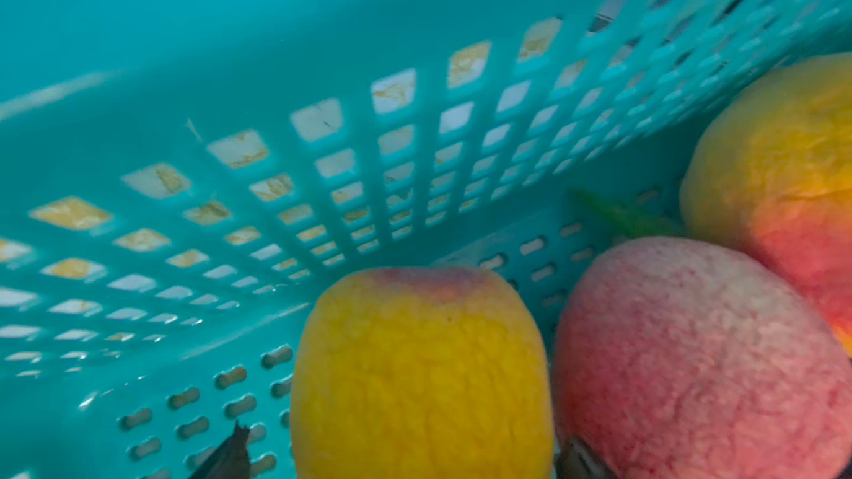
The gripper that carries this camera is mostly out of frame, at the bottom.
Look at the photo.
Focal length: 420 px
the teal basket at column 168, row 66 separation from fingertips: 0.087 m
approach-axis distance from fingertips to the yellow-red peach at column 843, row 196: 0.026 m
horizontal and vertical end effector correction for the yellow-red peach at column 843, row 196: 0.103 m right, 0.050 m up
